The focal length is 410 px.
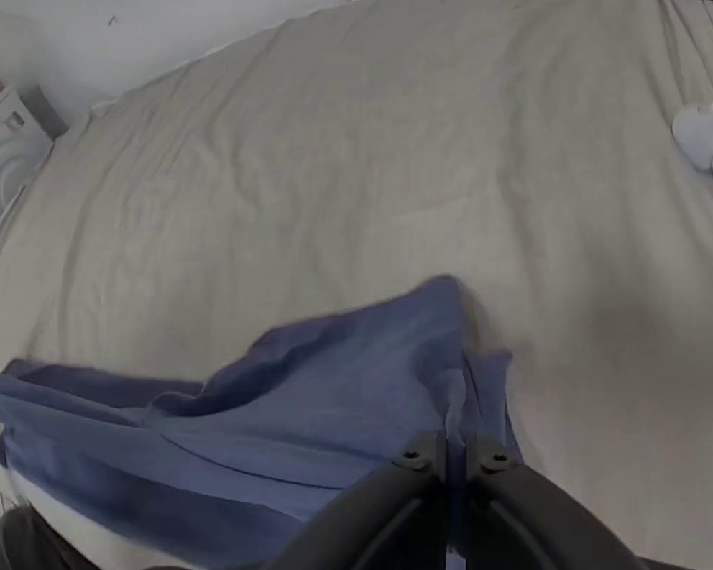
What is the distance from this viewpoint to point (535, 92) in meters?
0.365

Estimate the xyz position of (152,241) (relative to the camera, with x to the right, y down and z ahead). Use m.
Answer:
(-0.267, -0.052, 0.497)

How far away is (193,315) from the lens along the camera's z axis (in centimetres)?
38.8

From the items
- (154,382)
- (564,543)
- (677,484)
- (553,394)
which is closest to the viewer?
(564,543)

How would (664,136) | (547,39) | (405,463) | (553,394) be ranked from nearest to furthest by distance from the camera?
1. (405,463)
2. (553,394)
3. (664,136)
4. (547,39)

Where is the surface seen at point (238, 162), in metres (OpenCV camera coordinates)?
(-0.159, -0.155, 0.513)

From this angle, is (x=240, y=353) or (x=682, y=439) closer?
(x=682, y=439)

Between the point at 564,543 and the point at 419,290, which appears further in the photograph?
the point at 419,290

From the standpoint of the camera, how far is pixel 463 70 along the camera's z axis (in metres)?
0.440

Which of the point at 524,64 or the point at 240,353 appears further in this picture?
the point at 524,64

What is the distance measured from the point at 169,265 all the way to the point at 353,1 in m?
0.800

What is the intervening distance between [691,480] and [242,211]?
0.462m

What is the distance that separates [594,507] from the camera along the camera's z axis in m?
0.174

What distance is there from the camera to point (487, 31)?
0.486m

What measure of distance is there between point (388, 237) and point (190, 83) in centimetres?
83.3

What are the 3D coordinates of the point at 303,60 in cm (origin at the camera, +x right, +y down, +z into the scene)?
(-11.2, -39.7, 66.5)

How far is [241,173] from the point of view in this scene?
1.625ft

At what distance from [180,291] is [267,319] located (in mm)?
133

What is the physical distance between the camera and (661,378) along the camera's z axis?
0.189 meters

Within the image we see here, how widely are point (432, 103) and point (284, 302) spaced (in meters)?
0.271

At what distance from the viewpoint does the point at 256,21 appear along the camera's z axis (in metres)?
1.057

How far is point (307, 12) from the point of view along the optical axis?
1.000 m

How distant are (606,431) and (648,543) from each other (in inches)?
2.77
